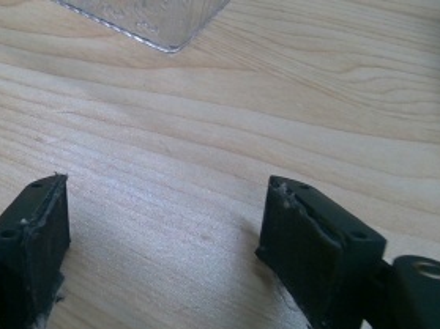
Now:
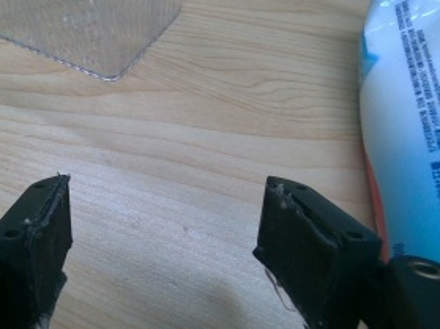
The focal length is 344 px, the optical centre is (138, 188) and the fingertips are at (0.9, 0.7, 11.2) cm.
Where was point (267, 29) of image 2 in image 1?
[356, 5]
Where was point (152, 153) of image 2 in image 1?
[223, 144]
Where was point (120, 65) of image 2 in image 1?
[183, 35]
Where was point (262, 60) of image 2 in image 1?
[353, 42]
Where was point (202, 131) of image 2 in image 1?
[284, 122]
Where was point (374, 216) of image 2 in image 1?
out of view
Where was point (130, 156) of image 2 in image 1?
[196, 146]
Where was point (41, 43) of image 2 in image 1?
[87, 1]
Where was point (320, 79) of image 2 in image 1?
[428, 69]
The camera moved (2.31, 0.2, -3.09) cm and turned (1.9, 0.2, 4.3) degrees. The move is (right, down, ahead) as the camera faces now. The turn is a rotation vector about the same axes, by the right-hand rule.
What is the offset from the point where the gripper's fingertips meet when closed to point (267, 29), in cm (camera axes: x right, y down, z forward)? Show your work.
In image 1: (356, 5)
Lens distortion: small
Corrected for the turn = (356, 5) rotated by (-1.9, -0.2, -4.3) degrees = (337, 4)
Parallax in x = 337 - 267 = 70 px
Pixels from centre = 337 - 138 = 199 px
Depth = (focal length * move right - pixels from centre * move ahead) / parallax = (344 * 2.31 - 199 * (-3.09)) / 70 = (794.64 - (-614.91)) / 70 = 1409.55 / 70 = 20.1 cm
Right of the camera = (x - centre x) * depth / focal length = (267 - 138) * 20.1 / 344 = 7.5 cm
Down from the camera = (y - centre y) * depth / focal length = (29 - 188) * 20.1 / 344 = -9.3 cm
From the fingertips = (right, down, depth) - fingertips = (7.5, -9.3, 20.1) - (0.9, 0.7, 11.2) = (6.6, -10.0, 8.9) cm
Would the fingertips close on that exact spot? no
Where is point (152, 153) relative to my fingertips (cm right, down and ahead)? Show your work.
In image 1: (223, 144)
Lens distortion: small
Corrected for the turn = (223, 144) rotated by (-1.9, -0.2, -4.3) degrees = (218, 149)
Parallax in x = 218 - 152 = 66 px
Pixels from centre = 218 - 138 = 80 px
Depth = (focal length * move right - pixels from centre * move ahead) / parallax = (344 * 2.31 - 80 * (-3.09)) / 66 = (794.64 - (-247.2)) / 66 = 1041.84 / 66 = 15.8 cm
Right of the camera = (x - centre x) * depth / focal length = (152 - 138) * 15.8 / 344 = 0.6 cm
Down from the camera = (y - centre y) * depth / focal length = (153 - 188) * 15.8 / 344 = -1.6 cm
From the fingertips = (right, down, depth) - fingertips = (0.6, -1.6, 15.8) - (0.9, 0.7, 11.2) = (-0.3, -2.3, 4.6) cm
Would the fingertips close on that exact spot? no
